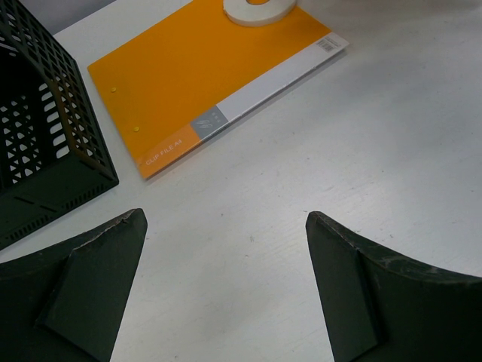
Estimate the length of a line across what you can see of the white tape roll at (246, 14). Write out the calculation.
Actual size ~ 9.3 cm
Opposite edges: (225, 13), (288, 13)
Apparent size = 288 - 225 = 63 px
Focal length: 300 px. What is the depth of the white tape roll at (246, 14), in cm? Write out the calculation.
Depth = focal length * actual size / apparent size = 300 * 9.3 / 63 = 44.3 cm
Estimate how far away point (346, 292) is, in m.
0.096
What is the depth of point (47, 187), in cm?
33.0
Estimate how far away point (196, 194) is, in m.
0.360
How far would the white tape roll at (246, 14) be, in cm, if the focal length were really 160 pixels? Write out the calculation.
Depth = focal length * actual size / apparent size = 160 * 9.3 / 63 = 23.6 cm
